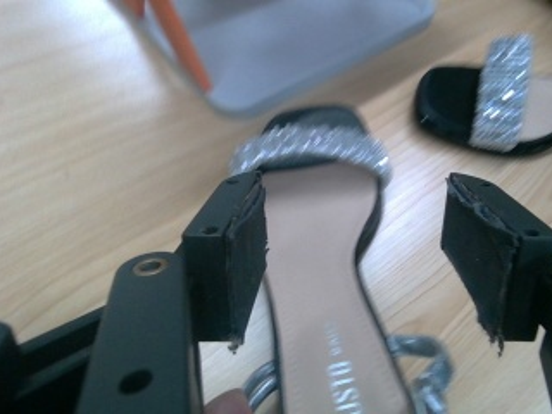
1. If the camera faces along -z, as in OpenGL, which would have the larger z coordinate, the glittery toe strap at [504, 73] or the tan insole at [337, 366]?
The tan insole
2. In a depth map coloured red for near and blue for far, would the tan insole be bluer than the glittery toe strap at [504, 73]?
No
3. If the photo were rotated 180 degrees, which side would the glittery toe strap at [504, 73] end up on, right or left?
Left
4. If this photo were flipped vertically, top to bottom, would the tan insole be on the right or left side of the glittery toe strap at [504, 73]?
Left
